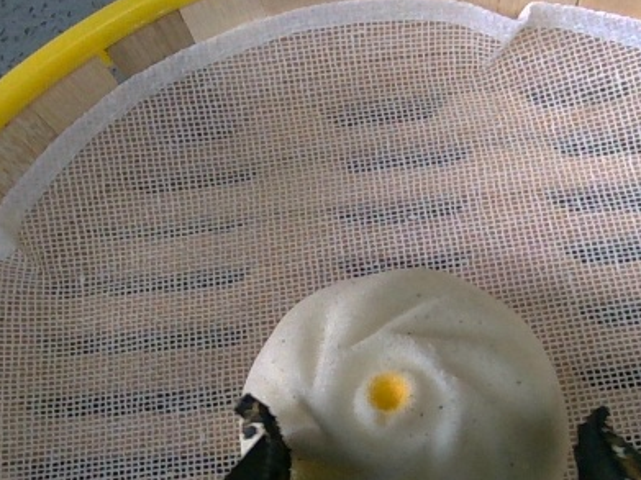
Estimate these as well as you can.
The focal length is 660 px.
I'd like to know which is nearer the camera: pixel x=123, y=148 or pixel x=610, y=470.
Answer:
Pixel x=610, y=470
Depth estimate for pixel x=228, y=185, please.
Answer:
Approx. 158 mm
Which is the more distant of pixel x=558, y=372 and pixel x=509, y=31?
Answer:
Pixel x=509, y=31
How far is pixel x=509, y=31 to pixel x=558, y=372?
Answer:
Approx. 78 mm
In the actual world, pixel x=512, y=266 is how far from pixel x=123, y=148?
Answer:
Approx. 92 mm
